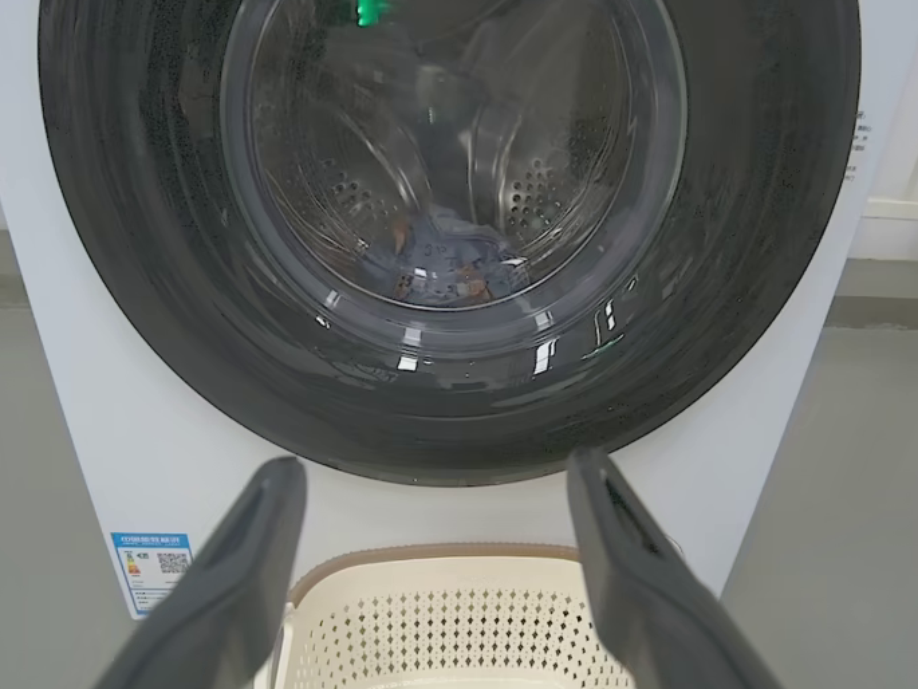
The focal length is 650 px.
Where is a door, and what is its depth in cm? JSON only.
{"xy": [752, 225], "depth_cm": 39.7}
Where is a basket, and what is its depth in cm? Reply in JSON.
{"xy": [457, 614], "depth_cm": 56.2}
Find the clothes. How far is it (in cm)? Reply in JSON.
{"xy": [437, 264], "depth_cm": 46.1}
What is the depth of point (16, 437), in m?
0.822
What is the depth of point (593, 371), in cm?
44.7
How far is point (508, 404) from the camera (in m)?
0.457
